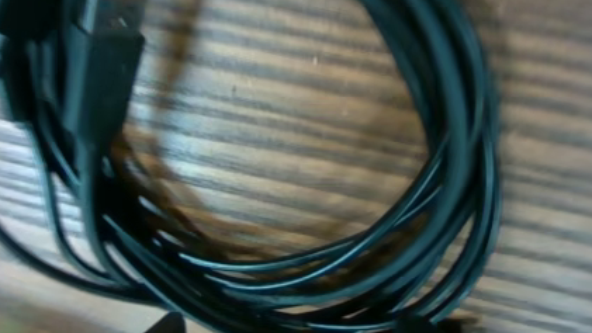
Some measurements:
Prompt: Point (322, 155) from point (497, 174), distance?
a. 44 millimeters
b. 21 millimeters
Response: a.

Prompt: Does point (138, 245) appear closer to the camera than point (515, 21) in this picture?
a. No
b. Yes
Response: a.

Prompt: What's the camera's distance to point (588, 309)?
a. 85 millimeters
b. 127 millimeters
Response: b.

Prompt: Checking: how far is point (497, 174) from my camera right now?
a. 56 millimeters
b. 28 millimeters
c. 112 millimeters
d. 14 millimeters
Response: c.

